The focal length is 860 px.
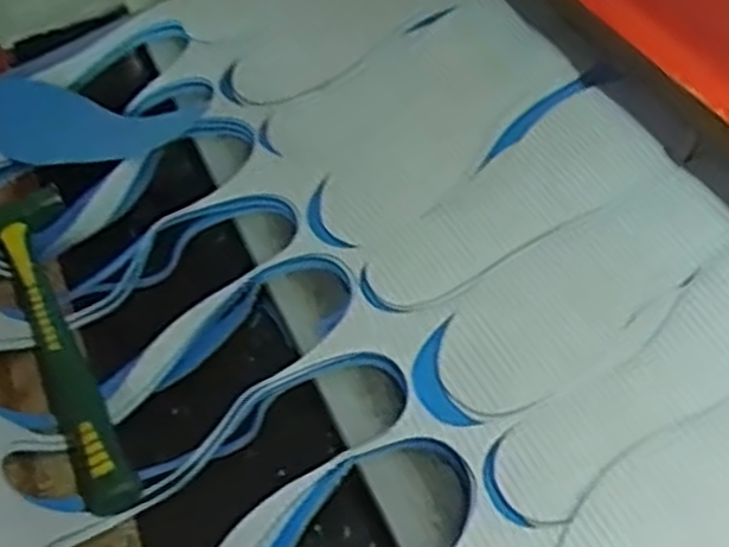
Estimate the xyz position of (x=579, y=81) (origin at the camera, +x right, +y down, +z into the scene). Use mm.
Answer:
(168, -150, 673)

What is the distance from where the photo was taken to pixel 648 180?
1.933 feet

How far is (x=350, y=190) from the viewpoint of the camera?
2.112 feet

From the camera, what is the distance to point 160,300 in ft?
2.179

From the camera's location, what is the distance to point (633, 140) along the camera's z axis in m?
0.615

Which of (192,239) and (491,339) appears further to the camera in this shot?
(192,239)

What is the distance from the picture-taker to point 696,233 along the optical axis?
568 mm

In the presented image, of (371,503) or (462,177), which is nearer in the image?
(371,503)

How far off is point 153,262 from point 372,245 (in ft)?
0.543

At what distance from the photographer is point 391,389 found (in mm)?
552

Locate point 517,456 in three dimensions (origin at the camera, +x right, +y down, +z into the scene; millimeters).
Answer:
(88, 105, 491)

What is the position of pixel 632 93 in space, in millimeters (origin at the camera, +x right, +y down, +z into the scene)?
(204, -137, 655)

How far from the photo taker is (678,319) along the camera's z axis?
0.536m

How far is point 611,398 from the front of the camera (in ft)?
1.652

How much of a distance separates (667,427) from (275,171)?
0.326m

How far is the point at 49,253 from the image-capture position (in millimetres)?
657

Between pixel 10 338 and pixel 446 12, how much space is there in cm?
43.8

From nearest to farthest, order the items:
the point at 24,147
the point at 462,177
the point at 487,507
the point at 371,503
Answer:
the point at 487,507, the point at 371,503, the point at 462,177, the point at 24,147

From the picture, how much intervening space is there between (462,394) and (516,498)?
7.6 cm

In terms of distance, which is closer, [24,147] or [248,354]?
[248,354]

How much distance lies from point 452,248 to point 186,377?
20.8 centimetres

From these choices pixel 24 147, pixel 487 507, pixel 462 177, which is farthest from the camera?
pixel 24 147

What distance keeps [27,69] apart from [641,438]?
0.574 m
